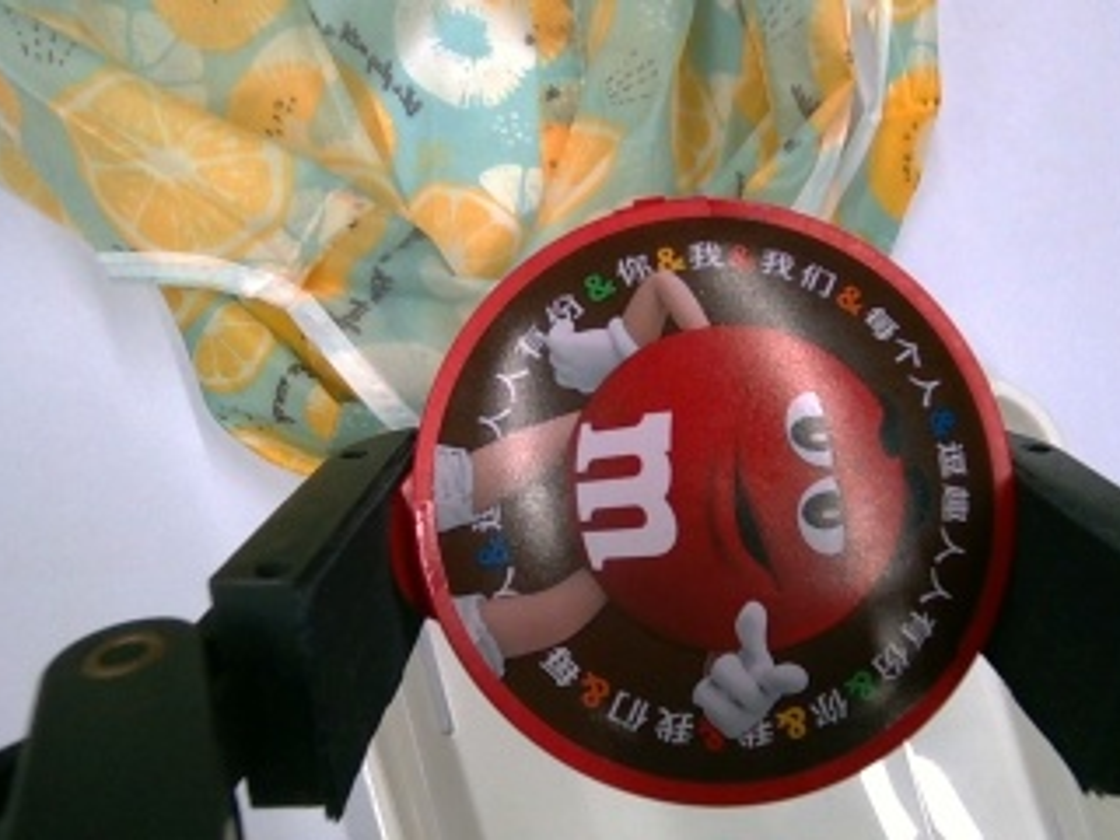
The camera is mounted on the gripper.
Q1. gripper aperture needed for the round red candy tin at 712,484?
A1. 65 mm

